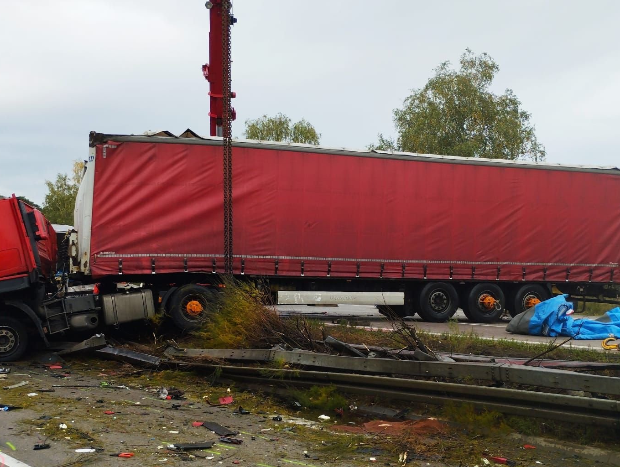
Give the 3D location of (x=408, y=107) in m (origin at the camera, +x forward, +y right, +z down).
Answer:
(32.62, 4.76, -6.11)

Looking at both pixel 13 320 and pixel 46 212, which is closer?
pixel 13 320

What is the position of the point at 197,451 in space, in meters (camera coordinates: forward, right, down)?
(5.39, -0.93, 1.81)

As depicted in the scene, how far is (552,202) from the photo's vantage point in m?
16.1

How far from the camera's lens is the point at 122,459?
5.11 metres

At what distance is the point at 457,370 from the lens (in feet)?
20.2

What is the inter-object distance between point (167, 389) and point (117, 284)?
460cm

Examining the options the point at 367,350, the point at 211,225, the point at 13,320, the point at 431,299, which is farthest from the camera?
the point at 431,299

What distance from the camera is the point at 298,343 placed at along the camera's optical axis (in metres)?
7.85

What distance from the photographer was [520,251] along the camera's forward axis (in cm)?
1599

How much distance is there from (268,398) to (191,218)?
20.1 ft

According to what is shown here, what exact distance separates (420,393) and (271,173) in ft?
26.4

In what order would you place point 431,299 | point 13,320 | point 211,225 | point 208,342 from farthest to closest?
point 431,299, point 211,225, point 13,320, point 208,342

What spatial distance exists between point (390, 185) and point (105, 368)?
749cm

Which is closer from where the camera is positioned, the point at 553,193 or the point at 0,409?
the point at 0,409

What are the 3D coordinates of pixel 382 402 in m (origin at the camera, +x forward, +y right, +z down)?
(6.66, 0.74, 1.72)

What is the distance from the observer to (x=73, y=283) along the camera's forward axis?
1192 centimetres

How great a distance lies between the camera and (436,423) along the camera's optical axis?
19.4 feet

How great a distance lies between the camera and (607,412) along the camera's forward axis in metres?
5.15

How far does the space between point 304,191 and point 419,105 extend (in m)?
19.7

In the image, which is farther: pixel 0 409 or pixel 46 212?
pixel 46 212

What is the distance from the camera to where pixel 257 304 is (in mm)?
8491

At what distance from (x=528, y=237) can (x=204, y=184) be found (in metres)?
7.99
